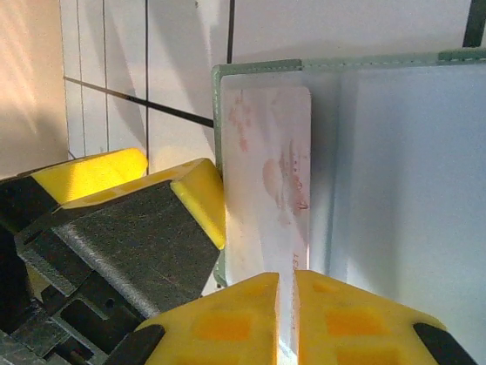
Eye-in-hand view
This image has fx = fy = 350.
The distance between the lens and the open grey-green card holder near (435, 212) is 3.4 inches.
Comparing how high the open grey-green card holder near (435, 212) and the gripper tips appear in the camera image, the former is higher.
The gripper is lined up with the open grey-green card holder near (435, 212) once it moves 1.5 inches right and 0.9 inches up.
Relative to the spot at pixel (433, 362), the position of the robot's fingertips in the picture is higher.
